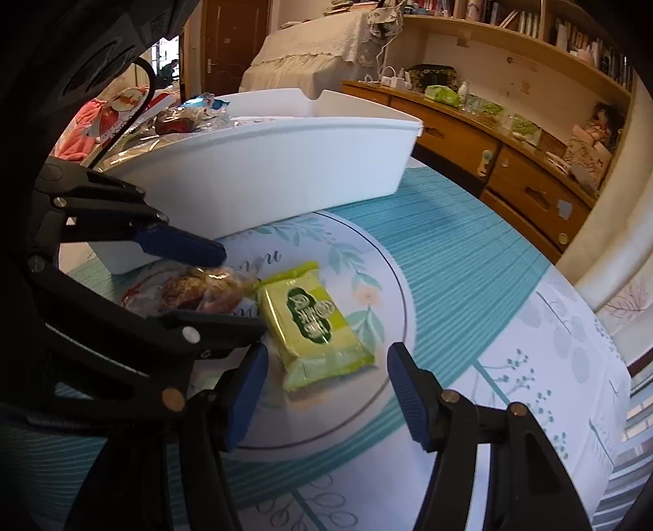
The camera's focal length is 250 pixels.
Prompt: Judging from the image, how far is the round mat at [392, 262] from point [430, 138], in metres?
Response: 0.783 metres

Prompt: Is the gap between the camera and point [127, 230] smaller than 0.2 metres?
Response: yes

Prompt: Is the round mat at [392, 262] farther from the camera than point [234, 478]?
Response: yes

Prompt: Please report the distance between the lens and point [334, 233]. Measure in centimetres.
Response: 20.1 centimetres

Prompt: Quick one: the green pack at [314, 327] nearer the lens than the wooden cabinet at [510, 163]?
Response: yes

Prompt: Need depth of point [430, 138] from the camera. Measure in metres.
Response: 0.715 metres

